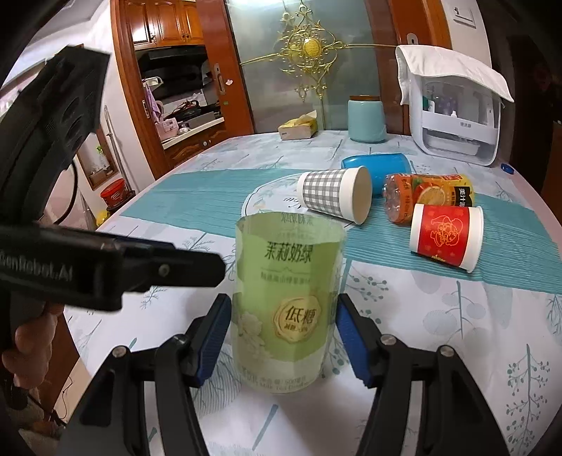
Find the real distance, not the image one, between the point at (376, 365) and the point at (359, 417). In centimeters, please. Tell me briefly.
9.0 cm or so.
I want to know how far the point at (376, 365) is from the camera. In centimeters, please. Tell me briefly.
Roughly 6.5 cm.
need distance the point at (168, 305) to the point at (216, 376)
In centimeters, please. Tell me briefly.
Just about 10.7 cm.
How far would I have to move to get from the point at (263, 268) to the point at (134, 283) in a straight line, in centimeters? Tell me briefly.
Around 5.3 cm, point to point.
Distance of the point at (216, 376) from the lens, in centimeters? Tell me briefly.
Estimated at 14.8 cm.
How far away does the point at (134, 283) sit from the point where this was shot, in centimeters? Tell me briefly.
6.2 cm or so.
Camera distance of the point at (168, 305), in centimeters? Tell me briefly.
I'd estimate 21.3 cm.
